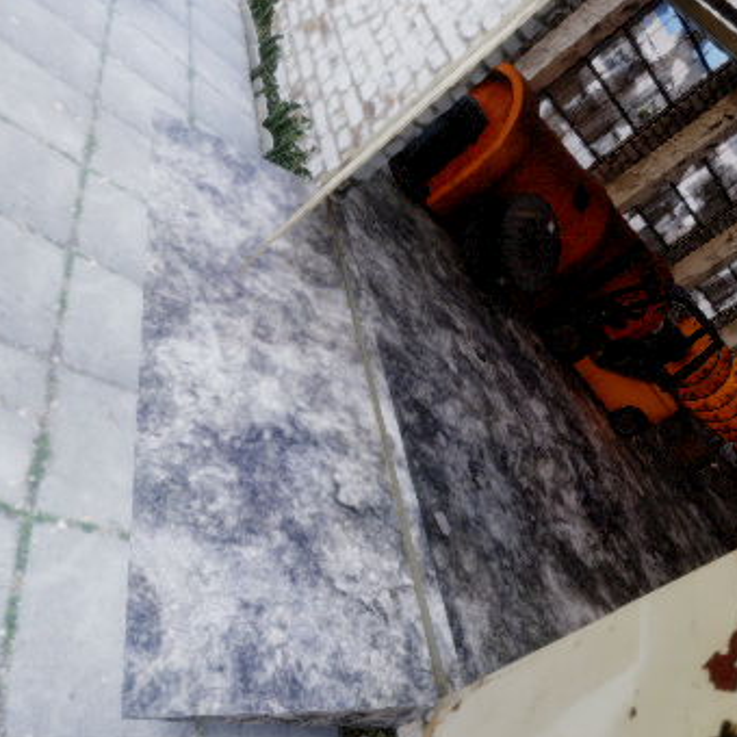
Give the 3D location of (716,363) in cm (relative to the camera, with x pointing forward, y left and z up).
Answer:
(1632, -857, 16)

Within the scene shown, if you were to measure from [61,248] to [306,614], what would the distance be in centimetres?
288

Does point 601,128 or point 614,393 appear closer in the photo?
point 614,393

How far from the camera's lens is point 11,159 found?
195 inches

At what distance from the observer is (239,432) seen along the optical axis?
194 inches

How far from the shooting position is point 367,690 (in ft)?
14.0

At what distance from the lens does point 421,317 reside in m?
7.92

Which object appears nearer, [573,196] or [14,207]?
[14,207]

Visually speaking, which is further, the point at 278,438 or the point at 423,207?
the point at 423,207

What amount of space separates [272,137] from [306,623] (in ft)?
19.5

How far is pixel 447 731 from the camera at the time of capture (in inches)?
160

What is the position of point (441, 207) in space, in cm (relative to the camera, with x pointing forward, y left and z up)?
(1056, -117, 254)

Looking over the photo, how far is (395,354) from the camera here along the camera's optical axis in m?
6.89

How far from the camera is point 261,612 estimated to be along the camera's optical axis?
4.19 metres

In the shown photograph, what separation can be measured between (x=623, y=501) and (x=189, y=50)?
8.33m

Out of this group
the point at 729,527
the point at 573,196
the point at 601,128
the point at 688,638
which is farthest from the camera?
the point at 601,128

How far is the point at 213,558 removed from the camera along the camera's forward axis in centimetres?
422

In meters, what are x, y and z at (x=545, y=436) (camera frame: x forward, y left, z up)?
(8.84, -2.30, -0.85)

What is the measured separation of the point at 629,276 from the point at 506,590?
8897mm

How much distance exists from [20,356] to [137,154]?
2737 mm

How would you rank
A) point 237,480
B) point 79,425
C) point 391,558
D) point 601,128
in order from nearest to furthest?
point 79,425, point 237,480, point 391,558, point 601,128

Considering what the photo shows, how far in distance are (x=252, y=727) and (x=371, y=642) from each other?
0.87m

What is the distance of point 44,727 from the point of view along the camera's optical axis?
3.20 m
